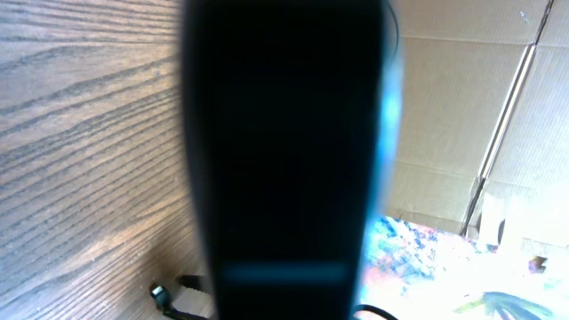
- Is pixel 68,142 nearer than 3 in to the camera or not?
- No.
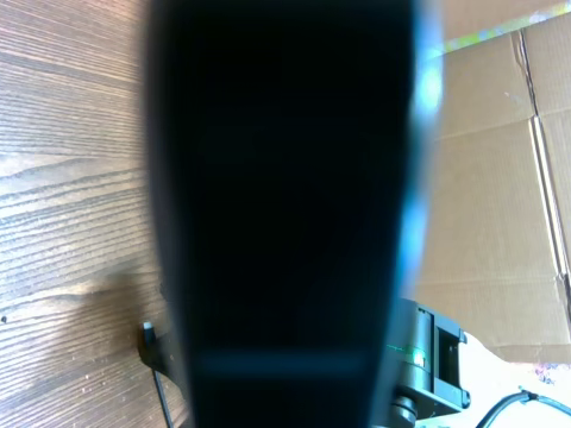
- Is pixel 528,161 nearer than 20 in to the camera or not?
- No.
